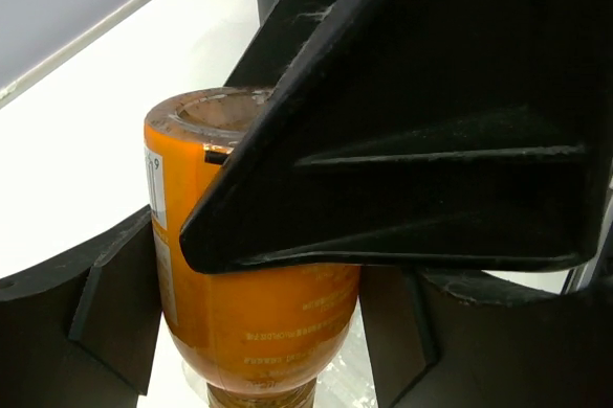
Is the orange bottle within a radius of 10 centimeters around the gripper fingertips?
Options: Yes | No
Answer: Yes
